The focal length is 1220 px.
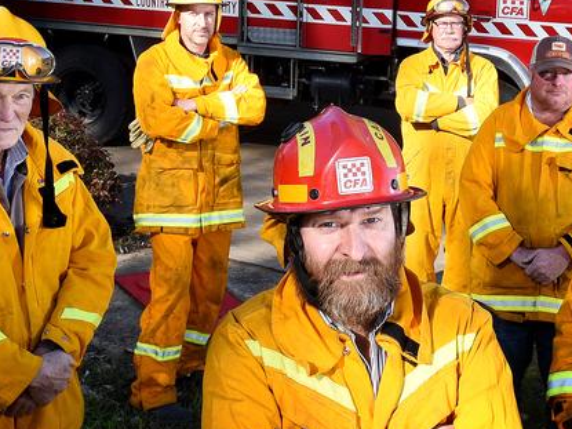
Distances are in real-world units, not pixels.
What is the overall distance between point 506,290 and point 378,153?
2.46 meters

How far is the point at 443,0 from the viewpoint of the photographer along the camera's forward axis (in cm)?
678

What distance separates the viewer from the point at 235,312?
2.84 metres

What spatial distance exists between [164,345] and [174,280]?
0.31 m

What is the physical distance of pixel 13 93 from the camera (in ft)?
11.9

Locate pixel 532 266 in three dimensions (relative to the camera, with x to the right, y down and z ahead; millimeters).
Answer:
(999, 212, 4915)

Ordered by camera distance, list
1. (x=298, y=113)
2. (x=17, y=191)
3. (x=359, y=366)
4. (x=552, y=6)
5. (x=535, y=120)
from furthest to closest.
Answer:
1. (x=298, y=113)
2. (x=552, y=6)
3. (x=535, y=120)
4. (x=17, y=191)
5. (x=359, y=366)

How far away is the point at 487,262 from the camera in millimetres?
5091

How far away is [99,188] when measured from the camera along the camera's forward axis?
27.7 feet

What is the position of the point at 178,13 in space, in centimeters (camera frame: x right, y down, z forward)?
(-52, -97, 590)

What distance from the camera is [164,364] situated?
5.74 metres

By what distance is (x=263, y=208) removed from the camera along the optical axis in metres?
2.82

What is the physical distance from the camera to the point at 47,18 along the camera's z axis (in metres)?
12.8

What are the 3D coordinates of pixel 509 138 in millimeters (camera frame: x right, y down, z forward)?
(924, -314, 5025)

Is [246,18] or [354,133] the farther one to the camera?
[246,18]

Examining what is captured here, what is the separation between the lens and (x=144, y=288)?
24.9 ft

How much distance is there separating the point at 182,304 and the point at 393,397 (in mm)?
3148

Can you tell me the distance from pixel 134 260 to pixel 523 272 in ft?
12.6

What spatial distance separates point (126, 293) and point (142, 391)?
189cm

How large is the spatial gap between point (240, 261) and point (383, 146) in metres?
5.77

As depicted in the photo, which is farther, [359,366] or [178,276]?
[178,276]

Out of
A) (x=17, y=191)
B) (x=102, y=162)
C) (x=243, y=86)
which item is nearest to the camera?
(x=17, y=191)
